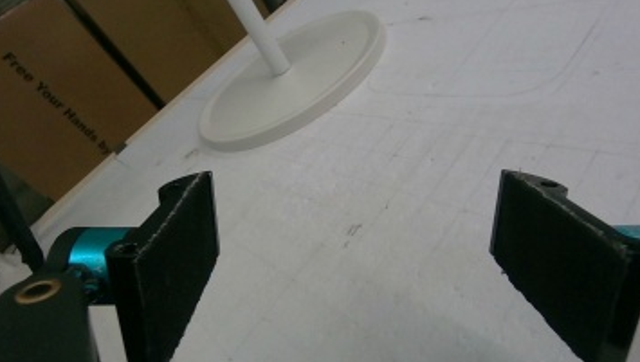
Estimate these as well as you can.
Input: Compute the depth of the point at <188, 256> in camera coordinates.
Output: It's about 0.087 m away.
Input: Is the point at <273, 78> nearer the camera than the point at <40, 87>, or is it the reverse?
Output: The point at <273, 78>.
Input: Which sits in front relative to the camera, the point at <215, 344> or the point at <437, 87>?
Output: The point at <215, 344> is the nearer one.
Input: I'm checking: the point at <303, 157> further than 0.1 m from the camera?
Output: Yes.
